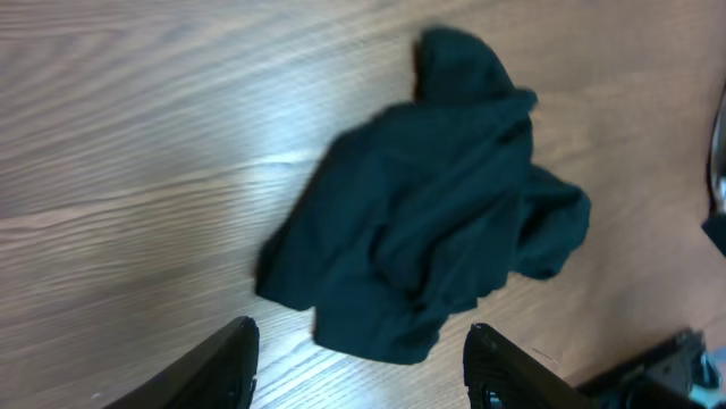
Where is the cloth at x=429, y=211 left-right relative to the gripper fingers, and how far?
6.2 cm to the right

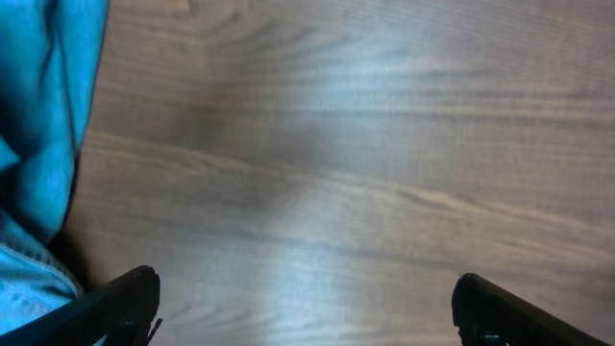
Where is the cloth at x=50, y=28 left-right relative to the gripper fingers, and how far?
19.1 cm to the left

